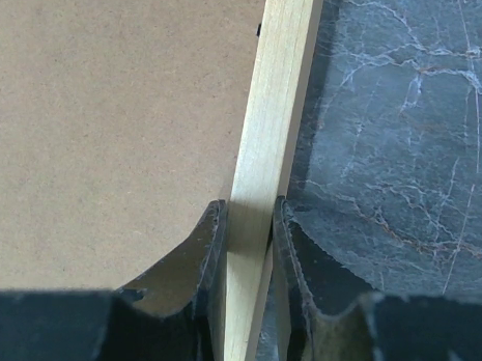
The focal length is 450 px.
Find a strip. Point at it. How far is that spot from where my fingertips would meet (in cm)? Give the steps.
Where the fingertips would meet: pixel (252, 211), depth ≈ 15.0 cm
Strip: pixel (286, 45), depth ≈ 14.1 cm
Forward = object depth - fingertip depth = 14.1 - 15.0 = -0.9 cm
Right of the fingertips ≈ 1.1 cm
Down from the fingertips ≈ -5.3 cm
Distance = sqrt(forward^2 + right^2 + down^2) = sqrt((-0.9)^2 + 1.1^2 + (-5.3)^2) = 5.5 cm
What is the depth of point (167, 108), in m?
0.161
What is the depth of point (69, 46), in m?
0.171
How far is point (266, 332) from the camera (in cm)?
15.9
